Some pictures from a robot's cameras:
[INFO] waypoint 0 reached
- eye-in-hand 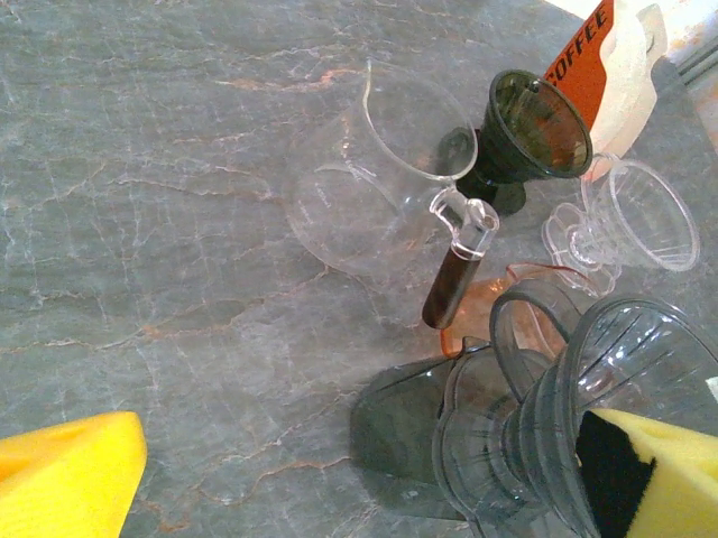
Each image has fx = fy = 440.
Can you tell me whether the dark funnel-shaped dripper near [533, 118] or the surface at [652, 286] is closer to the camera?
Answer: The dark funnel-shaped dripper near [533, 118].
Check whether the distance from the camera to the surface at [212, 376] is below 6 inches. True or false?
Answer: False.
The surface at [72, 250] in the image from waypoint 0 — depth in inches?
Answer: About 9.9 inches.
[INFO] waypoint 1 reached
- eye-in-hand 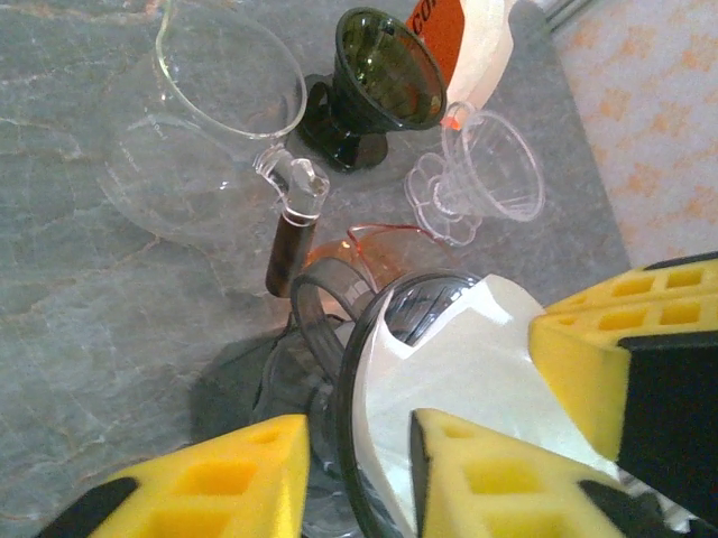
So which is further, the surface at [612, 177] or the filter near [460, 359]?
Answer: The surface at [612, 177].
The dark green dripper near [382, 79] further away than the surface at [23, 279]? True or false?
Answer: True.
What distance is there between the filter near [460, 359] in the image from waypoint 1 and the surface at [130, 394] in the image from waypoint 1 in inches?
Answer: About 7.7 inches.
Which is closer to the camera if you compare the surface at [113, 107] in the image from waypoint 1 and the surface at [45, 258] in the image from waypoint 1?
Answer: The surface at [45, 258] in the image from waypoint 1.
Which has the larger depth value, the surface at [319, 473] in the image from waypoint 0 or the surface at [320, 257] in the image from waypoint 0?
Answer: The surface at [320, 257] in the image from waypoint 0.
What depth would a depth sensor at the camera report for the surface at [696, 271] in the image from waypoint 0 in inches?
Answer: About 20.6 inches.
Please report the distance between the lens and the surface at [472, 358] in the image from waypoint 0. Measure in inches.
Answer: About 8.3 inches.
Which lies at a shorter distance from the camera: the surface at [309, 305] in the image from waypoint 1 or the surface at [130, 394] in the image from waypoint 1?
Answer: The surface at [309, 305] in the image from waypoint 1.
